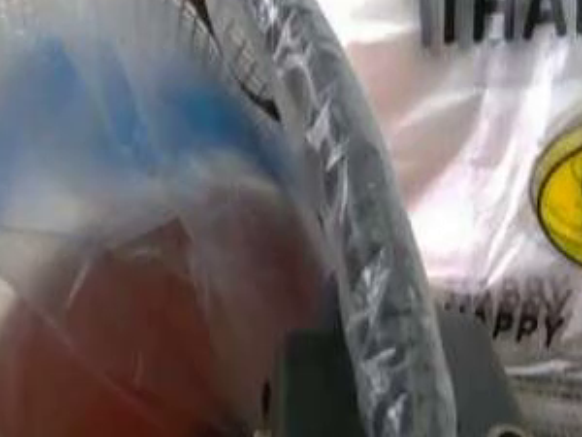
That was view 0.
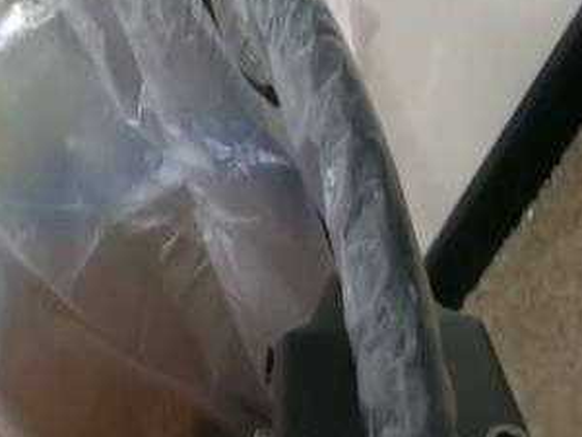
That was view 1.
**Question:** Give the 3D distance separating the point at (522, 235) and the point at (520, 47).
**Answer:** About 11 cm

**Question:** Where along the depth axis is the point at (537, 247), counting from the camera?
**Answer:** About 46 cm

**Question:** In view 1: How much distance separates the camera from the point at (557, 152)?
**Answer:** About 46 cm

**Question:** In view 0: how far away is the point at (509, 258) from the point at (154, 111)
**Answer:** About 26 cm

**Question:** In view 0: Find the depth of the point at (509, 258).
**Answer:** About 37 cm

